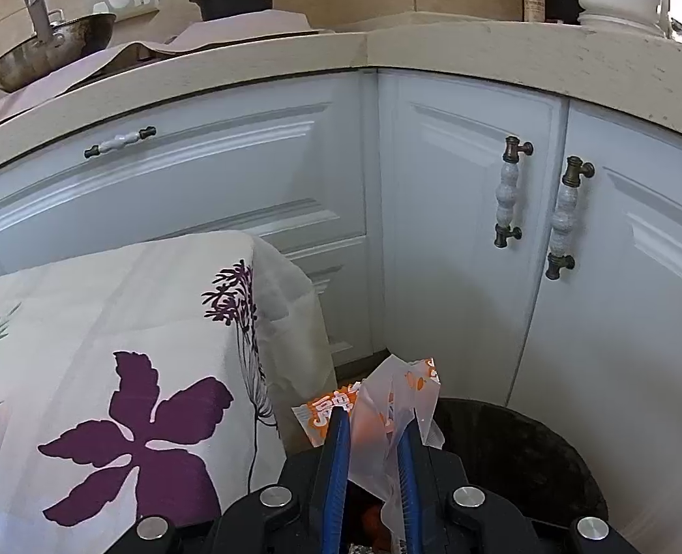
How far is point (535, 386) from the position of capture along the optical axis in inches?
16.51

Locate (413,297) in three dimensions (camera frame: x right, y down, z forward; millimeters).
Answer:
(129, 36, 706)

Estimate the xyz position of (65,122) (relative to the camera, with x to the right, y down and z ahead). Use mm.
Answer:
(-410, -240, 463)

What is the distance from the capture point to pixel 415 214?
62.0 cm

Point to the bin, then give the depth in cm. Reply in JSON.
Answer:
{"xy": [536, 442], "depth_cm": 34.0}

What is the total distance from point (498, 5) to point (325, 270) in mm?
671

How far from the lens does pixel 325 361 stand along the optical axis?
0.495 meters

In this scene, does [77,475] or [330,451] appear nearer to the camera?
[330,451]

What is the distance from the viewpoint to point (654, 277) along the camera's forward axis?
9.57 inches

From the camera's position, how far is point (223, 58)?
50.9 centimetres

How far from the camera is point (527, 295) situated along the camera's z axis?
0.405 metres

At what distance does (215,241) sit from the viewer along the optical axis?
0.343 metres

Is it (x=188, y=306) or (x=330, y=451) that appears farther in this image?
(x=188, y=306)

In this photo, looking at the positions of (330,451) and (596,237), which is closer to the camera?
(330,451)

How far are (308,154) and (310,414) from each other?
56.1cm

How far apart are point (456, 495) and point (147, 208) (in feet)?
2.103

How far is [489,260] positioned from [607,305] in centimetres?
17.6

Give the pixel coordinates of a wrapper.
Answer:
[393, 403]

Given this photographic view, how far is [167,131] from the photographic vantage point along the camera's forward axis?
54.6 centimetres
